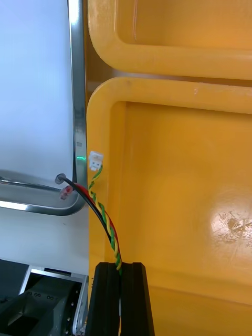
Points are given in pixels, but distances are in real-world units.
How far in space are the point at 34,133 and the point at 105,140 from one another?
114 mm

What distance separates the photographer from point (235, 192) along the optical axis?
0.726 feet

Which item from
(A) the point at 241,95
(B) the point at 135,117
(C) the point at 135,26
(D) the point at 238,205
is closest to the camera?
(A) the point at 241,95

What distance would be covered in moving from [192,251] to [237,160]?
0.13m

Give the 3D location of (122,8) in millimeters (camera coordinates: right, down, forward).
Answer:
(1, -94, 120)

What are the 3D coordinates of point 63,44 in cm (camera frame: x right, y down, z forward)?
(-5.1, -10.9, 18.1)

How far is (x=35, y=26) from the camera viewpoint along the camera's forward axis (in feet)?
0.58

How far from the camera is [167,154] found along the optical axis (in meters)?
0.21

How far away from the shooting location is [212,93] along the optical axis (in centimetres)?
12.4

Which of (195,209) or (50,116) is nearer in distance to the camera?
(50,116)

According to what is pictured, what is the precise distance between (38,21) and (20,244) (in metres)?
0.29

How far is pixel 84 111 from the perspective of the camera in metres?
0.18

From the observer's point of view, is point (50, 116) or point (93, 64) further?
point (50, 116)

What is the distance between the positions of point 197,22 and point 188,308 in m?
0.34

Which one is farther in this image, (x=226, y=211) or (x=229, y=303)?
(x=229, y=303)

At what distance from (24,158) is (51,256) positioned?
16.6cm

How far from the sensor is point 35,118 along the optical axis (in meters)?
0.22

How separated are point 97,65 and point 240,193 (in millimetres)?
195

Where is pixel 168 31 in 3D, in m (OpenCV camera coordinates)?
(0.038, -0.112, 0.168)

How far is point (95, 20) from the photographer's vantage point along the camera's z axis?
11.7cm

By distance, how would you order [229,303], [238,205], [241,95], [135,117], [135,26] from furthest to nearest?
1. [229,303]
2. [238,205]
3. [135,117]
4. [135,26]
5. [241,95]

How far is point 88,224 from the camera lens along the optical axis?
274mm

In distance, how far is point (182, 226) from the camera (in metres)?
0.25
